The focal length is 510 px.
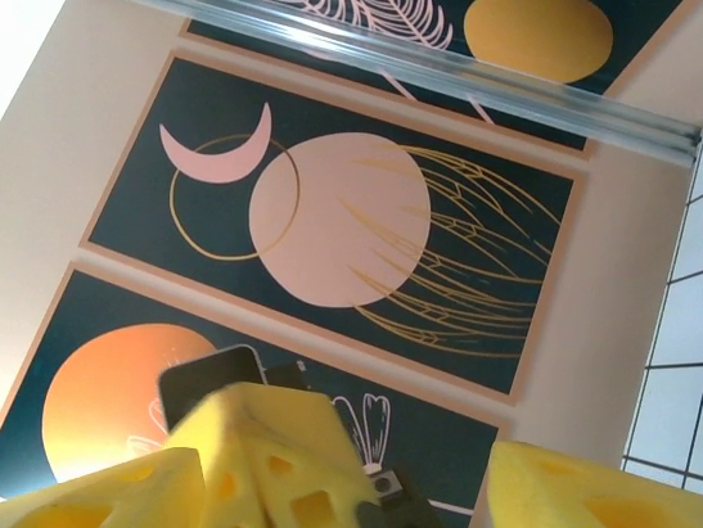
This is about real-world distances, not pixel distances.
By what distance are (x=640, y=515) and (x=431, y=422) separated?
1.939ft

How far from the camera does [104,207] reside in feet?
2.34

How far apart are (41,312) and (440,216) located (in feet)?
1.85

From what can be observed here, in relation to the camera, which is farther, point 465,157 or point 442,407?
point 465,157

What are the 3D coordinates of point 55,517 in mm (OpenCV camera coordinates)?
(-42, 36, 68)

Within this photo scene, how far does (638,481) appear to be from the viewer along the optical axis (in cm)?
7.3

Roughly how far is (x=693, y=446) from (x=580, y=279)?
0.876ft

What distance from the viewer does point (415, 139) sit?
28.54 inches

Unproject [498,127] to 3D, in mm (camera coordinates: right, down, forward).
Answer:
(205, -191, 725)

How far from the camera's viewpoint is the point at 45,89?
0.76 metres

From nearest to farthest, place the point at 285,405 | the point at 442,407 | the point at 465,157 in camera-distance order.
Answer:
the point at 285,405 < the point at 442,407 < the point at 465,157

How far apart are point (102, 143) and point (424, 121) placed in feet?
1.54

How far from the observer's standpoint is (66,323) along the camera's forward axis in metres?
0.68

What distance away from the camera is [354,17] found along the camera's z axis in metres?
0.71

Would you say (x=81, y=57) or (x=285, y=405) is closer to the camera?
(x=285, y=405)

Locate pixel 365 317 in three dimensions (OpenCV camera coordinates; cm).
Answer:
(1.8, 7.1, 66.9)

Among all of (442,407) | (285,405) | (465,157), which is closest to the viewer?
(285,405)

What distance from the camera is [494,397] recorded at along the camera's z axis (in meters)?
0.64

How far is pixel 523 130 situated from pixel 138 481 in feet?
2.42

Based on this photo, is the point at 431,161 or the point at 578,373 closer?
the point at 578,373

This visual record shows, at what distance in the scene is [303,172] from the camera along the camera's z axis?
0.72m

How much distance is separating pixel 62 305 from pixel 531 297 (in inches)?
24.98

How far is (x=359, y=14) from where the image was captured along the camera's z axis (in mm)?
707
